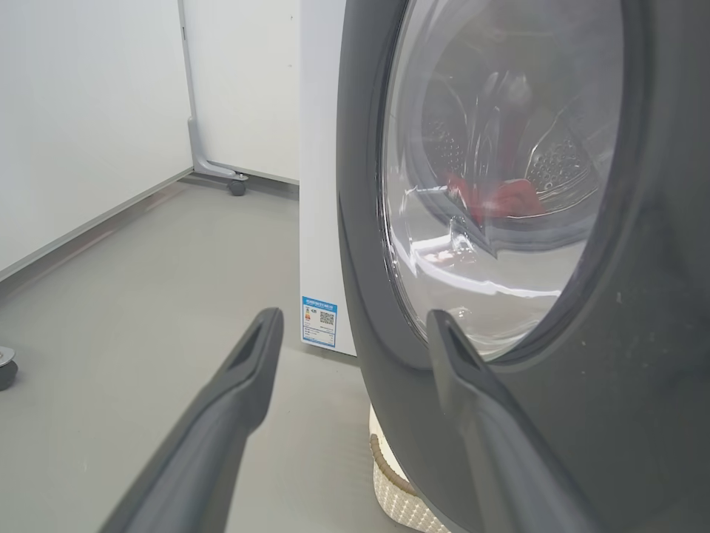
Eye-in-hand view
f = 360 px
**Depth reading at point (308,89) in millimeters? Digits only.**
411

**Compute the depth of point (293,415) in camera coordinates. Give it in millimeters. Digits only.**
560

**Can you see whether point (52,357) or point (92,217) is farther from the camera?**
point (92,217)

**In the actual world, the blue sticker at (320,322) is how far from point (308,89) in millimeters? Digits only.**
364

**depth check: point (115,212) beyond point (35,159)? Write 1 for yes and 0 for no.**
1

